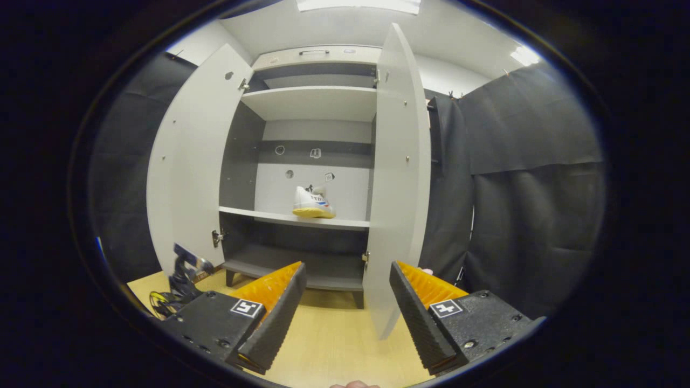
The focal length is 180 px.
Operator: i need the depth for point x=464, y=148
Tell me briefly.
Robot: In camera coordinates, point x=464, y=148 has a depth of 92.6 centimeters.
Operator: Is point x=215, y=138 nearer the camera than point x=261, y=125, or is it the reverse? Tell me briefly.
Robot: Looking at point x=215, y=138 and point x=261, y=125, what sits nearer the lens is point x=215, y=138.
Operator: How far from the camera would you say point x=308, y=321 is? Tell me briefly.
Robot: The depth of point x=308, y=321 is 35.9 centimeters.
